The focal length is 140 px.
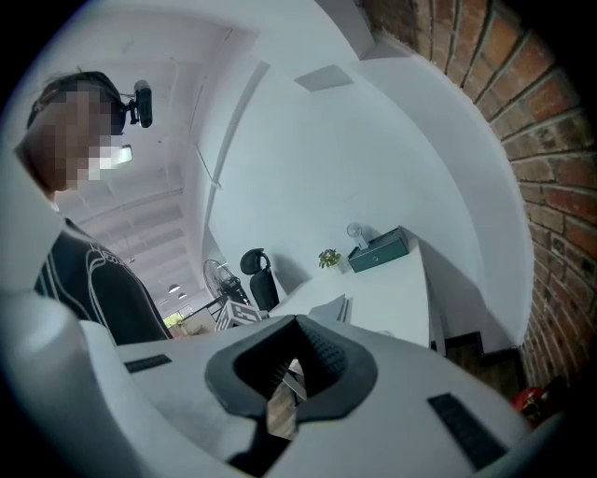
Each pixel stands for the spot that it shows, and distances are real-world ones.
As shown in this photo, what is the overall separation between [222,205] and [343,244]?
1.43 metres

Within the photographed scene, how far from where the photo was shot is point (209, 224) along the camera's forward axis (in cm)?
201.7

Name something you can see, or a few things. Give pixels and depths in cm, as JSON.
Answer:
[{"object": "notebook", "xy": [335, 307], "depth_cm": 39.8}]

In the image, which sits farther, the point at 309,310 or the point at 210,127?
the point at 210,127

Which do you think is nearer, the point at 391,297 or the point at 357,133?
the point at 391,297

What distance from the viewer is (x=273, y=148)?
0.78m

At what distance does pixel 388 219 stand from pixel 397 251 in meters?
0.17

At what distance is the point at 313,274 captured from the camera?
0.95 m

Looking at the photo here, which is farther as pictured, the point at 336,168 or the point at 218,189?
the point at 218,189

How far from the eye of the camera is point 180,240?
11.462 ft

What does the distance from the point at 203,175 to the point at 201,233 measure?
1251 millimetres

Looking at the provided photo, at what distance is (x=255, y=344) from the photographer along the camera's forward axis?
0.216 feet

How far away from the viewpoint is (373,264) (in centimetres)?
52.2

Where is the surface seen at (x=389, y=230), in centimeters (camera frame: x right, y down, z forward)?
(39.7, -5.1, 55.8)

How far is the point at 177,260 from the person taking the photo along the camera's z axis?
3696 millimetres

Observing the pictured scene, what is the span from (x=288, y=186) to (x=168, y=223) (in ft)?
12.56

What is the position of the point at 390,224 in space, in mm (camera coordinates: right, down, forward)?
(396, -75, 548)

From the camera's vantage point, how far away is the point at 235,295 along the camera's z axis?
1.47 metres
